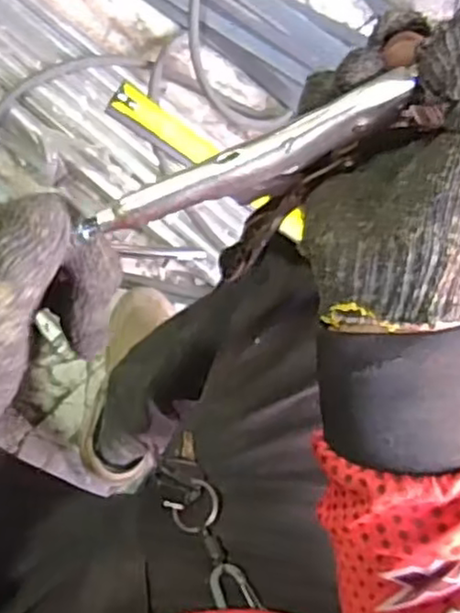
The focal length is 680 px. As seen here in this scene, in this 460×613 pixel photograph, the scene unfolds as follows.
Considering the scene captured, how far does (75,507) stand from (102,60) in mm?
725

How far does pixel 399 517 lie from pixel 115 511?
203 millimetres

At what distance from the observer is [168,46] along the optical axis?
98.5 cm

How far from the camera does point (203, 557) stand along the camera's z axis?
40.8 centimetres

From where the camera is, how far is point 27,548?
41.4 cm

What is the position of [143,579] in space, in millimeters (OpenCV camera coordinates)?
(-50, 154, 395)

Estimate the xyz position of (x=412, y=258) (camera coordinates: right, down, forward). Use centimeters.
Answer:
(7.0, -1.9, 27.1)

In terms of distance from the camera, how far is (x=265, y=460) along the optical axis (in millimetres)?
460

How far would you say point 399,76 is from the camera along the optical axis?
0.869 ft

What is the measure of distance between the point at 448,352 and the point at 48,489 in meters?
0.28

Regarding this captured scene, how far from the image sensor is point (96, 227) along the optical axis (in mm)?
290

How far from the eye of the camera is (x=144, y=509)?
1.440 ft

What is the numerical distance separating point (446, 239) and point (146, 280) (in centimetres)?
72.5

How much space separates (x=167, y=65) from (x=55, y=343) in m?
0.44

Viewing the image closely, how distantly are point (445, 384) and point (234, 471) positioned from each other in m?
0.21

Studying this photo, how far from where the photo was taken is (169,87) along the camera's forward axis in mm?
985

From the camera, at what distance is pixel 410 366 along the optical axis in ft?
0.94

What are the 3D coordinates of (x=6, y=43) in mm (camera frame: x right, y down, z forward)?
(-323, -380, 937)
